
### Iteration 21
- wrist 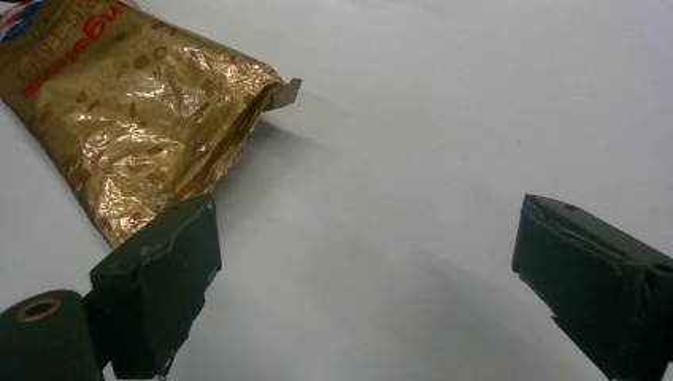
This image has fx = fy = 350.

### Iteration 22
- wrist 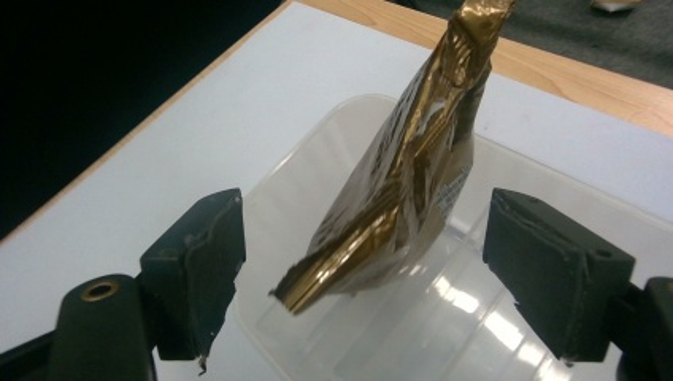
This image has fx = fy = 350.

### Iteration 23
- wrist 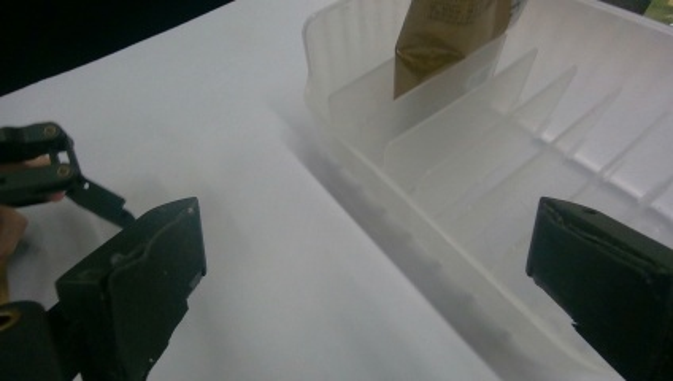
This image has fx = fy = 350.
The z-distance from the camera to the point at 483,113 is 23 cm.
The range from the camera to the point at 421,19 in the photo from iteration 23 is 18 cm.
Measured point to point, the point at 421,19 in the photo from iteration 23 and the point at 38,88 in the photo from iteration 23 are 40 cm apart.
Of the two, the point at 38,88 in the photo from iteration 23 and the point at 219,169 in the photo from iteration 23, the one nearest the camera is the point at 219,169 in the photo from iteration 23.
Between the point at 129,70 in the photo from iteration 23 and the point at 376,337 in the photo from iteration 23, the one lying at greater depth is the point at 129,70 in the photo from iteration 23.
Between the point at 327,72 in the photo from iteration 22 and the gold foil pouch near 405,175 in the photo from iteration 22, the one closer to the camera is the gold foil pouch near 405,175 in the photo from iteration 22.
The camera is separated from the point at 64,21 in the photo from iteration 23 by 38 cm.
